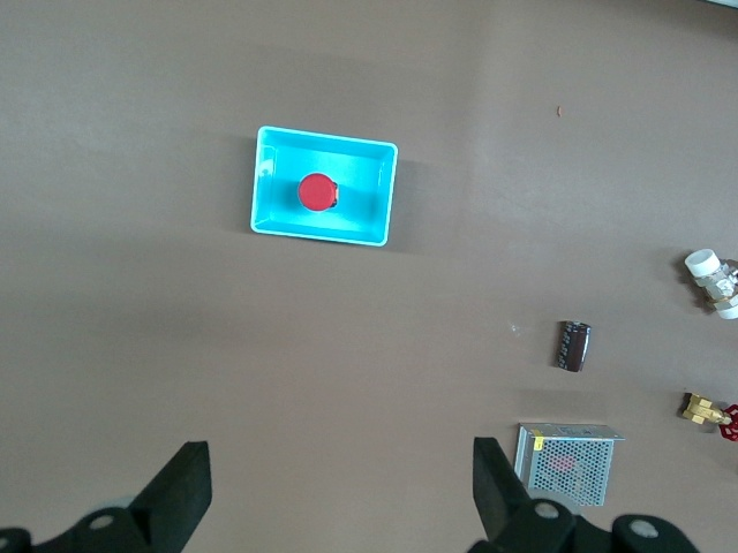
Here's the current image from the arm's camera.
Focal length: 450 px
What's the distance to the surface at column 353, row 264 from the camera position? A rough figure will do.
55cm
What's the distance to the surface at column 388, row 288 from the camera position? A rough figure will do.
56cm
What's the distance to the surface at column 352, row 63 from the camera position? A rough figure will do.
52cm
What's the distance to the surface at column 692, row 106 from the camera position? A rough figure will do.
55cm
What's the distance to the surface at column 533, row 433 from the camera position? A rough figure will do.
58cm
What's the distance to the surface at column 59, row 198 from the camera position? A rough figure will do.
51cm
